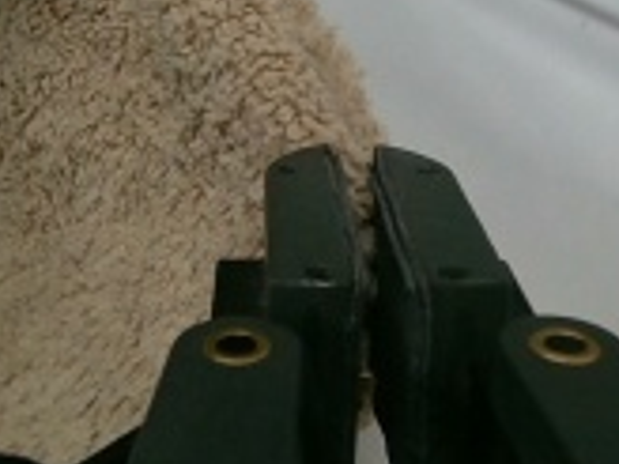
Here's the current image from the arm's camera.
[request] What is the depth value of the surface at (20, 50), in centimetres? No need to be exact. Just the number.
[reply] 16
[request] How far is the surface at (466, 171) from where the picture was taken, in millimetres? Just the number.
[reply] 202
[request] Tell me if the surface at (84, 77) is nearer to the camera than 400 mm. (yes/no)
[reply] yes
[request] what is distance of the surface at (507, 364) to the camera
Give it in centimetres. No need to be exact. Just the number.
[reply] 7
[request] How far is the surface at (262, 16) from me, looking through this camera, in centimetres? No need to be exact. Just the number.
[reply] 13
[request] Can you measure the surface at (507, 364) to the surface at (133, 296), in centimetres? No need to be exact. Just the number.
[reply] 10
